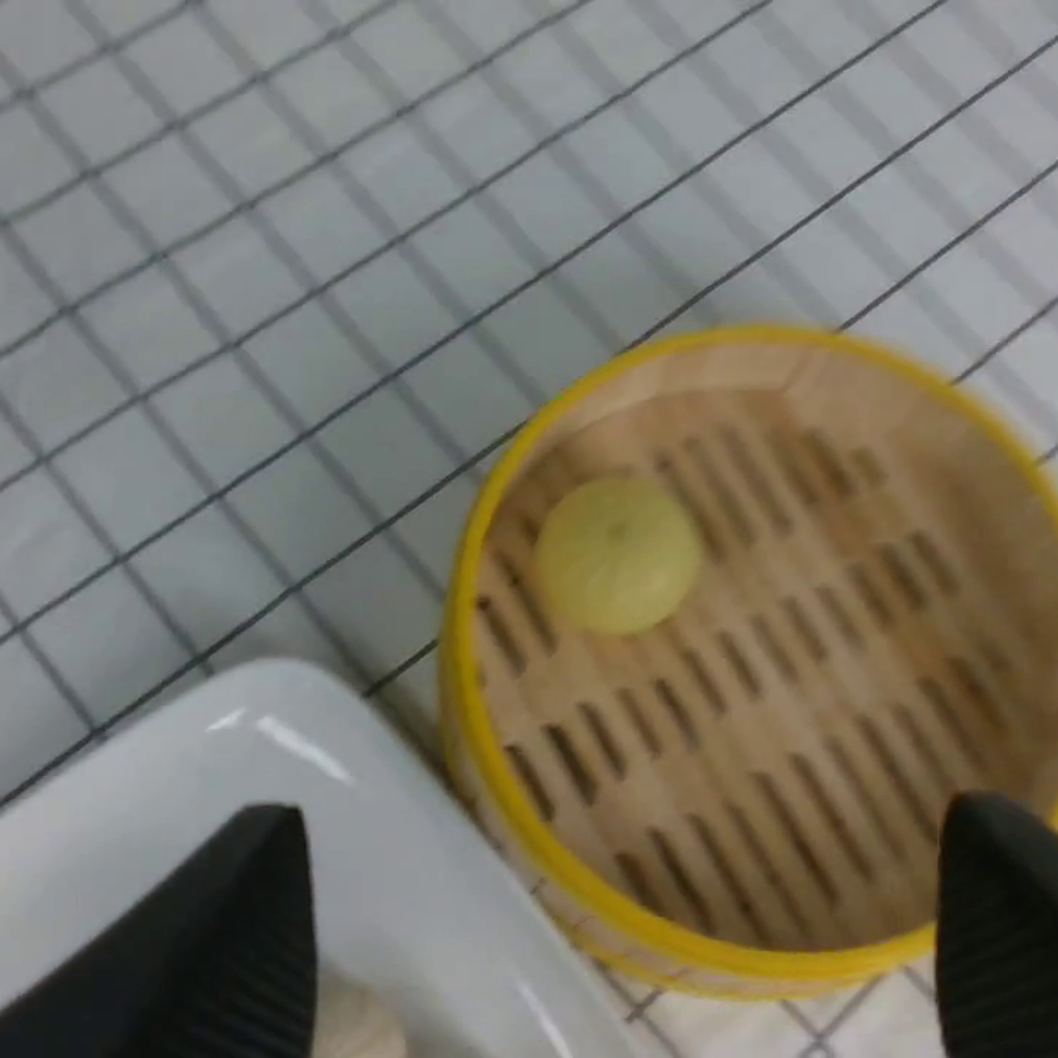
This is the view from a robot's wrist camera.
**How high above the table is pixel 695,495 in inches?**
1.0 inches

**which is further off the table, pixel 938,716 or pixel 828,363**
Pixel 828,363

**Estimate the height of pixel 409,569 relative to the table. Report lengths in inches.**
0.0 inches

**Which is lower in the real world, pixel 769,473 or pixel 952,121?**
Pixel 952,121

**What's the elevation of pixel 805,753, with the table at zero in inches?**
1.0 inches

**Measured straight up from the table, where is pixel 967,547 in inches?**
1.5 inches

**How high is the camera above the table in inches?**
18.7 inches

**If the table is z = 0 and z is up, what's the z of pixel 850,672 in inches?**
0.9 inches

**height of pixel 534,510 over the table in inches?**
1.7 inches

